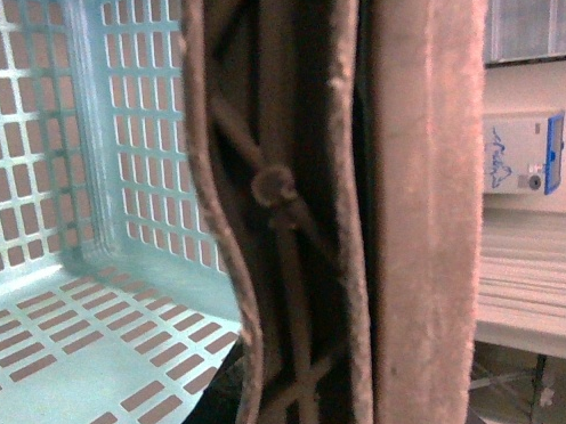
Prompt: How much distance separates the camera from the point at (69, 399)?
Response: Estimated at 24cm.

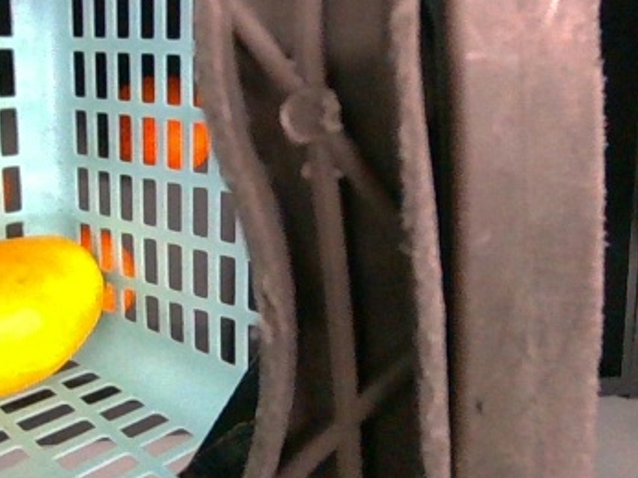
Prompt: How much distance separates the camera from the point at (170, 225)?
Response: Estimated at 31cm.

